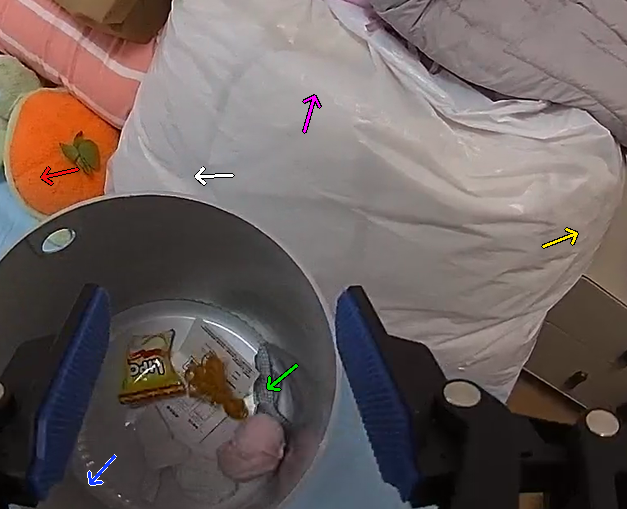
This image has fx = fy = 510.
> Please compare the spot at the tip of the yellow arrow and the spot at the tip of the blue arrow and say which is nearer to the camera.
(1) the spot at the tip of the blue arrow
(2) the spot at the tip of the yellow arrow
2
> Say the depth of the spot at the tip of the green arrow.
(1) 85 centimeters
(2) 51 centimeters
2
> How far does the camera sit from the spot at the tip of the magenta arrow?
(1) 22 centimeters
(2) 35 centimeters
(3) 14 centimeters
2
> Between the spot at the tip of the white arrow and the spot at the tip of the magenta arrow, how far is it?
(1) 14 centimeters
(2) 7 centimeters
1
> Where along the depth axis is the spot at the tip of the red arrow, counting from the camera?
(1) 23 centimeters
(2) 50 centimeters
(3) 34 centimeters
2
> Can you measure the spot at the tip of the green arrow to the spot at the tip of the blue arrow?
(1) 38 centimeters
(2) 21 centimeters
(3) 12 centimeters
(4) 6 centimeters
2
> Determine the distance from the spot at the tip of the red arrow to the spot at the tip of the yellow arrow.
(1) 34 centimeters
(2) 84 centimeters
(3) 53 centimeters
3
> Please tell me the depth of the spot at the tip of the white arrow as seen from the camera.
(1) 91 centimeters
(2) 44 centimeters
2
